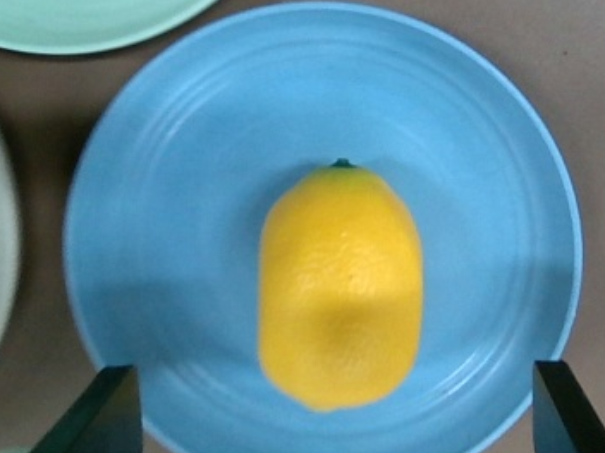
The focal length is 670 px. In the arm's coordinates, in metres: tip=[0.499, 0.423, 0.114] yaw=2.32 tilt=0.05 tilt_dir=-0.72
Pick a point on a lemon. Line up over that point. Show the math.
Lemon: at (339, 266)
Spot straight below the gripper: (354, 293)
Error right in the image ≈ -0.005 m
Error up in the image ≈ 0.008 m
Image right, in the arm's axes = (cos(yaw), sin(yaw)) = (cos(2.32), sin(2.32)) = (-0.681, 0.732)
Image up, in the arm's axes = (-sin(yaw), cos(yaw)) = (-0.732, -0.681)
Move = error right * image right + error up * image up = -0.005 * (-0.681, 0.732) + 0.008 * (-0.732, -0.681) = (-0.002, -0.009) m
Goal = tip + move = (0.499, 0.423) + (-0.002, -0.009) = (0.497, 0.414) m
Distance to move = sqrt((-0.002)^2 + (-0.009)^2) = 0.009 m
Lined up before moving (within 0.02 m)? 0.009 < 0.02, so yes
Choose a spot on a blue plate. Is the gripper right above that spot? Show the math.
Blue plate: at (275, 91)
Spot straight below the gripper: (354, 293)
Error right in the image ≈ -0.032 m
Error up in the image ≈ 0.064 m
Image right, in the arm's axes = (cos(yaw), sin(yaw)) = (cos(2.32), sin(2.32)) = (-0.681, 0.732)
Image up, in the arm's axes = (-sin(yaw), cos(yaw)) = (-0.732, -0.681)
Move = error right * image right + error up * image up = -0.032 * (-0.681, 0.732) + 0.064 * (-0.732, -0.681) = (-0.025, -0.067) m
Goal = tip + move = (0.499, 0.423) + (-0.025, -0.067) = (0.474, 0.356) m
Distance to move = sqrt((-0.025)^2 + (-0.067)^2) = 0.072 m
Lined up (within 0.02 m)? 0.072 >= 0.02, so no
